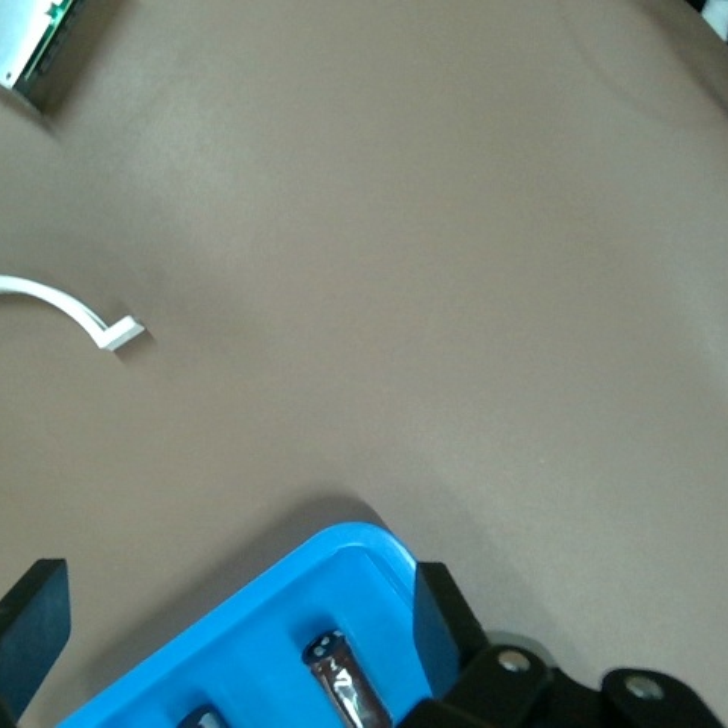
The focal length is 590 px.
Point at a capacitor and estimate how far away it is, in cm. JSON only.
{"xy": [346, 689], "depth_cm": 34.9}
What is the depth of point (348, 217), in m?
0.357
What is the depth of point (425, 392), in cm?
36.0
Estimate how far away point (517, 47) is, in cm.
34.8
